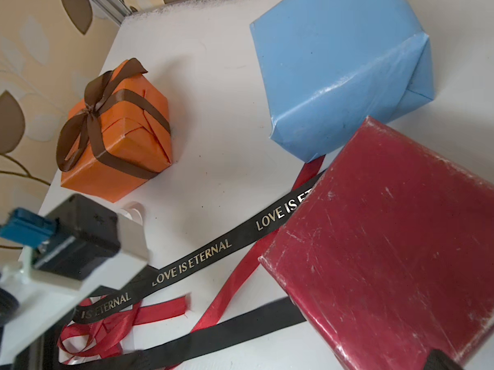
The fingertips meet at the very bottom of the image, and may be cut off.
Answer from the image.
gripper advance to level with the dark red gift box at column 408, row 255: 2.9 inches
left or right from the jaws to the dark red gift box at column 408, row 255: Right
